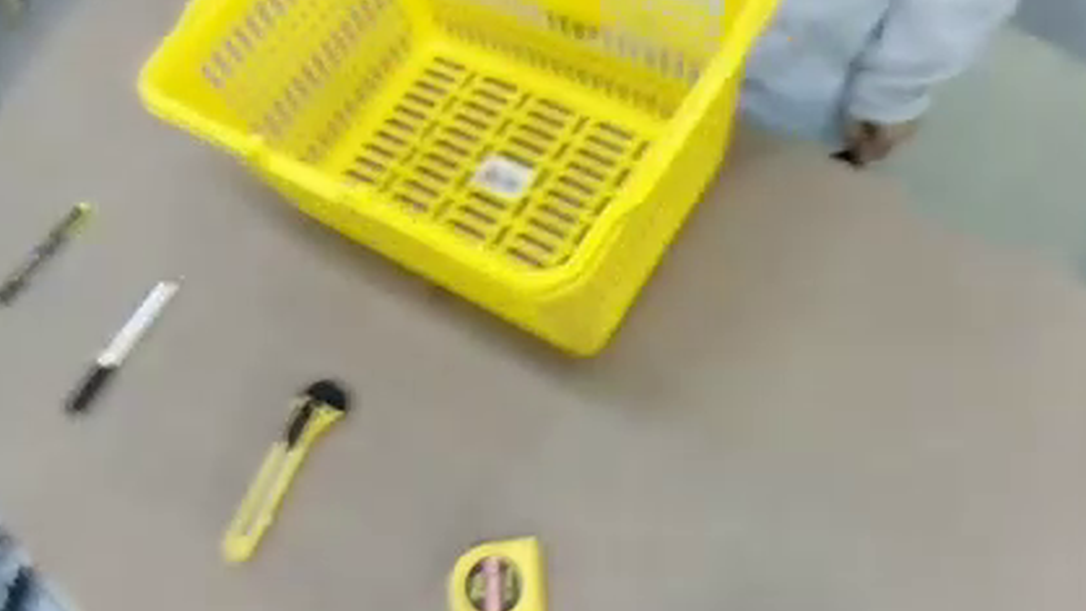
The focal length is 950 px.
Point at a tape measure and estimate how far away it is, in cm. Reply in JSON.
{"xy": [494, 588], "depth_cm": 57.9}
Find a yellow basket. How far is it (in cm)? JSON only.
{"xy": [479, 68], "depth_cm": 73.8}
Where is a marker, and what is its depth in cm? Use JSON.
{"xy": [107, 362], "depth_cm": 70.5}
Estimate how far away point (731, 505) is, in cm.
59.4
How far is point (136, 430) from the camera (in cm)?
68.7
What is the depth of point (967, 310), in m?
0.612
